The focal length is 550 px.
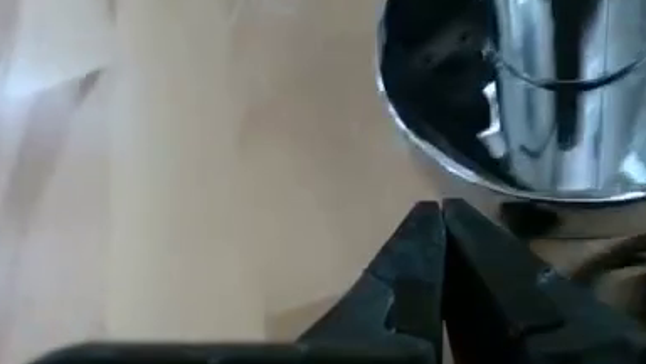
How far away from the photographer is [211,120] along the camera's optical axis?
173 mm

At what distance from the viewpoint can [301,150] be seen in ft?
0.51

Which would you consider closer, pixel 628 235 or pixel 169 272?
pixel 628 235

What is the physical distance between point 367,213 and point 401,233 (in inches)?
1.95

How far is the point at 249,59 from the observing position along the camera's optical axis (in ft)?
0.59

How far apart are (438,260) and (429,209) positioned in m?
0.02

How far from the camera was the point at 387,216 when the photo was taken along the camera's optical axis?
13.4cm

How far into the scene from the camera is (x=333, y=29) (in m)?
0.17

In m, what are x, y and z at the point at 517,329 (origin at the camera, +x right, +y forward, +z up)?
(0.022, 0.061, -0.017)

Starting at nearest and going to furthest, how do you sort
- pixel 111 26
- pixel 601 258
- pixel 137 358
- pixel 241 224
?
1. pixel 137 358
2. pixel 601 258
3. pixel 241 224
4. pixel 111 26

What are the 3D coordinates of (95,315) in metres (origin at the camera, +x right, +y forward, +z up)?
(-0.060, 0.156, -0.035)

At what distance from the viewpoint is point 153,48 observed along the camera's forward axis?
0.657 feet

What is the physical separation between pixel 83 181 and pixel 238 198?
5.8 cm

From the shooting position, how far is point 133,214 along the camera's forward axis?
0.550 feet

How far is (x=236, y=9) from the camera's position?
7.64 inches

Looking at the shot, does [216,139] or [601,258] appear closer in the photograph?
[601,258]

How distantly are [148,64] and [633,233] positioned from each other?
16.2cm

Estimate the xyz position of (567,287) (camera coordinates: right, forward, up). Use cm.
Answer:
(3.1, 6.6, -1.3)

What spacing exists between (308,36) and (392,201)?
0.224 ft

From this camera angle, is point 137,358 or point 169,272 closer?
point 137,358

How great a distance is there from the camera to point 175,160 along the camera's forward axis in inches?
6.73

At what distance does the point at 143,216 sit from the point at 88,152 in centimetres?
3.8

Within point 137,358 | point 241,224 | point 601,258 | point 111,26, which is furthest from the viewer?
point 111,26
